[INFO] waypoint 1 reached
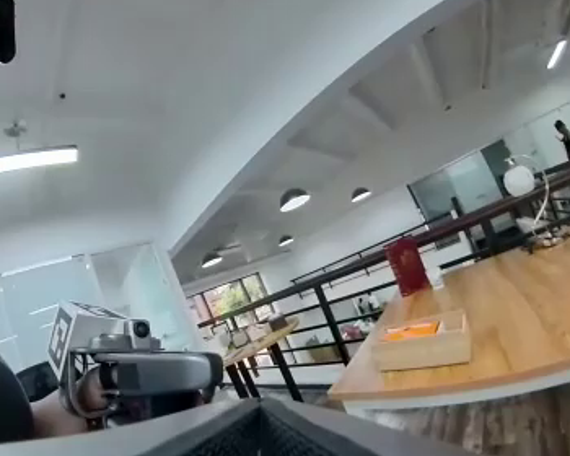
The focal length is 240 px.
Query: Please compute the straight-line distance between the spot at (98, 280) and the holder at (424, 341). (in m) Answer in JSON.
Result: {"answer_m": 3.43}
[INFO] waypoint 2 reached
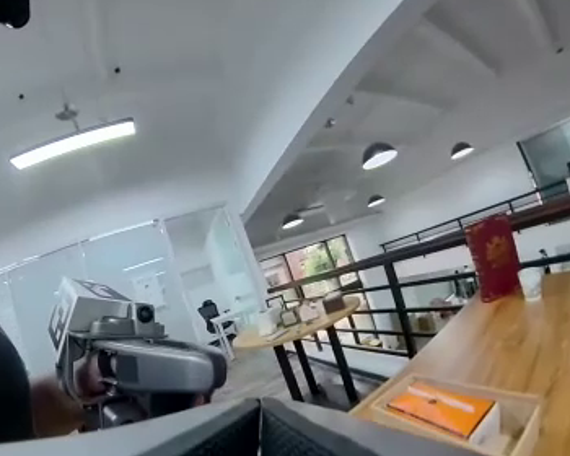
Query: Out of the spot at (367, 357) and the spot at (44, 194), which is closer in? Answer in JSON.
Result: {"answer": "spot at (367, 357)"}
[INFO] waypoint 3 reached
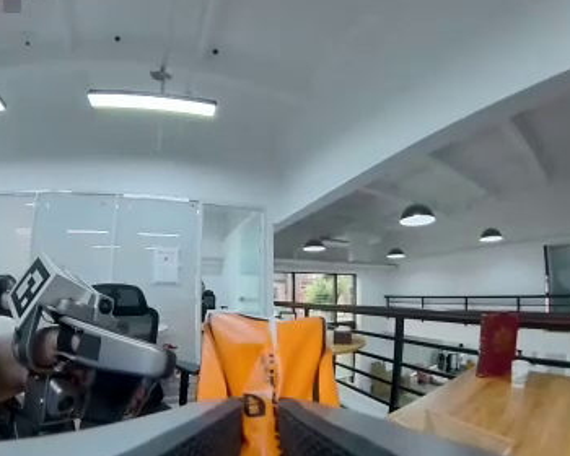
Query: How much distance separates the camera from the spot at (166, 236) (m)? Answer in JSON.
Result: {"answer_m": 3.07}
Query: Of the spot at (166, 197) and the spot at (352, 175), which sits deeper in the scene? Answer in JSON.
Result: {"answer": "spot at (166, 197)"}
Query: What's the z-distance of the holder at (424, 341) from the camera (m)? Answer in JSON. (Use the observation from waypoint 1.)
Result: {"answer_m": 0.50}
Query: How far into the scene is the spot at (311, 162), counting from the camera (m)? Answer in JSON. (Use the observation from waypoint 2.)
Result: {"answer_m": 5.49}
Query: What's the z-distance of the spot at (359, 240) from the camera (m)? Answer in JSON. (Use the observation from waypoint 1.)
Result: {"answer_m": 7.40}
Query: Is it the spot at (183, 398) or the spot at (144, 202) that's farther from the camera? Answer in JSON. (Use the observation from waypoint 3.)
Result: {"answer": "spot at (144, 202)"}
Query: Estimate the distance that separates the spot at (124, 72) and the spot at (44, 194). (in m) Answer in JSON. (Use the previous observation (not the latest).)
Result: {"answer_m": 1.99}
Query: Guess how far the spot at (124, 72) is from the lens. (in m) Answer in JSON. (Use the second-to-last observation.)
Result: {"answer_m": 2.28}
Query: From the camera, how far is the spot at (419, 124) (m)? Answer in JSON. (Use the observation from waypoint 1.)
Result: {"answer_m": 5.86}
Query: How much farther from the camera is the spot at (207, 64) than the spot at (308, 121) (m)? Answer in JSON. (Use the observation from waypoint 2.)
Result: {"answer_m": 0.65}
